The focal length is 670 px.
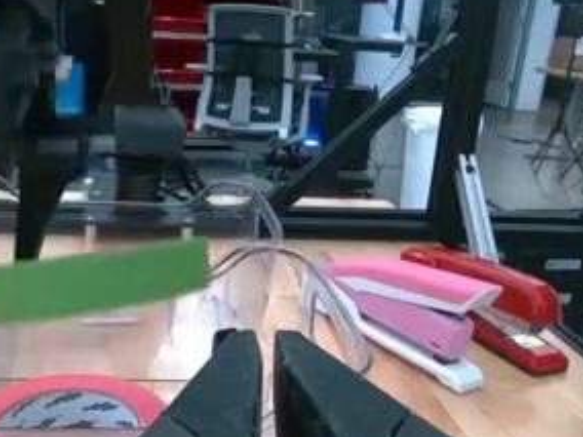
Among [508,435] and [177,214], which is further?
[177,214]

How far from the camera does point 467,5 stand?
0.754 m

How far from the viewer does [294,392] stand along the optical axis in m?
0.086

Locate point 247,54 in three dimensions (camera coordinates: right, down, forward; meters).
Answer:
(-0.242, -0.859, 3.534)

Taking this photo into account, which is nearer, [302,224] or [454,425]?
[454,425]

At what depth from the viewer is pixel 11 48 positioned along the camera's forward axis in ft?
0.800

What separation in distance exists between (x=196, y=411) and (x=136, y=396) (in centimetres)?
32.7

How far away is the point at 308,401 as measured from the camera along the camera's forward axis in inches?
3.13

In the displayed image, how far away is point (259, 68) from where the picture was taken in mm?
3568

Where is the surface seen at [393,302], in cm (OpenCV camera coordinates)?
(7.6, 6.5, 52.1)

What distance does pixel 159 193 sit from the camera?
2.445 feet

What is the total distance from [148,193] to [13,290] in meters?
0.461

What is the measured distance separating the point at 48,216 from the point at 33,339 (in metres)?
0.215

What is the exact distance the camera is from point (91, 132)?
1.012 feet

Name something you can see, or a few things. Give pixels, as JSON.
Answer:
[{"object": "red-pink tape roll", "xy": [50, 419]}]

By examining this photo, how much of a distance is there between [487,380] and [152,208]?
38.3 centimetres

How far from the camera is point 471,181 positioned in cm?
78.6

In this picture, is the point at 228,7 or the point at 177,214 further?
the point at 228,7
